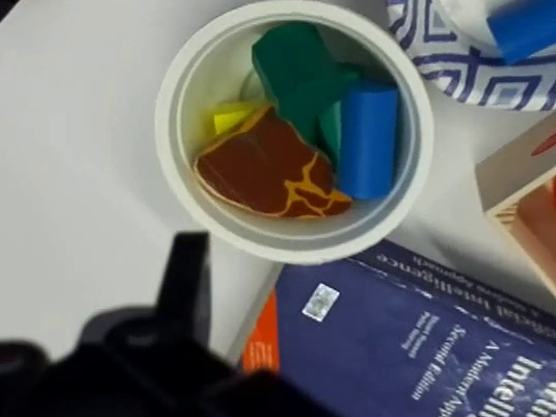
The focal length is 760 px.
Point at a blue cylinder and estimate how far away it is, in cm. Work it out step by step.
Location: (370, 140)
Edges: (365, 201), (372, 79)
Size in pixels = √((372 − 365)² + (201 − 79)²) = 122 px
Actual size ≈ 7.0 cm
Distance from the camera = focal length × actual size ÷ size in pixels = 760 × 7.0 ÷ 122 = 43.6 cm
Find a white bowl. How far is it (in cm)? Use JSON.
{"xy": [169, 156], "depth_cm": 44.2}
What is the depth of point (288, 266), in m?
0.494
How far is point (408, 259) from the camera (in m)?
0.497
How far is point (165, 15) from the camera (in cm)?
46.9
